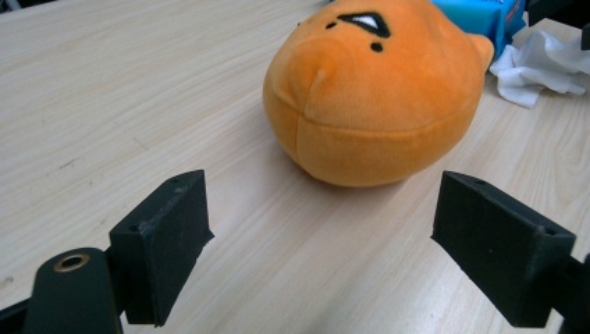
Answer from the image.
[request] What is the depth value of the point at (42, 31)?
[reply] 31.4 centimetres.
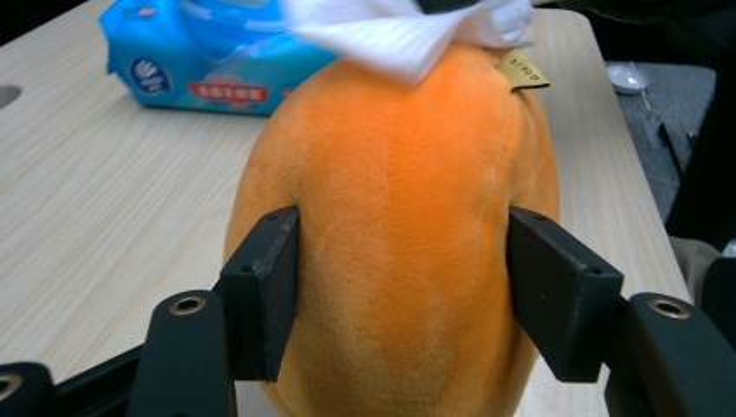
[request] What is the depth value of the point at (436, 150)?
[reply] 8.4 centimetres.
